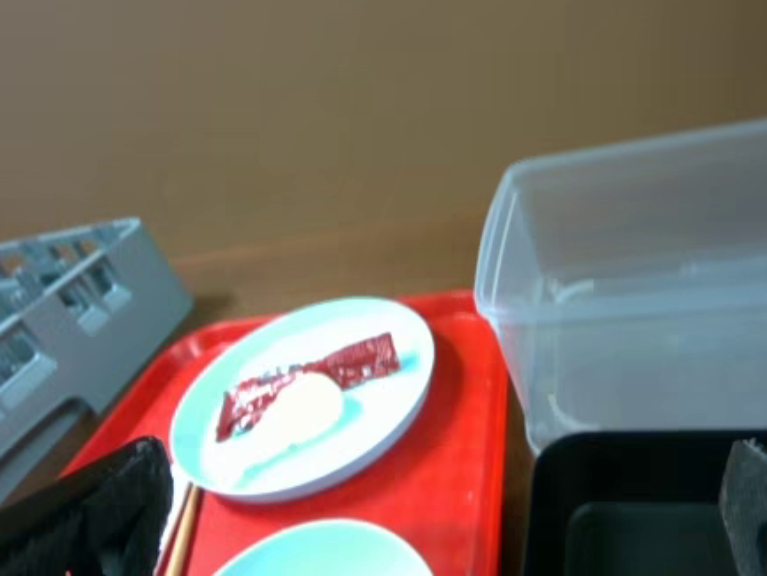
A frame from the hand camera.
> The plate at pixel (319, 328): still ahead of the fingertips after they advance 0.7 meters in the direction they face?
No
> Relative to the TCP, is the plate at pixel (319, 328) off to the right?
No
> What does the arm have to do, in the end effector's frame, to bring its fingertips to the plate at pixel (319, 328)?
Left 0.102 meters, down 0.170 meters and forward 0.317 meters
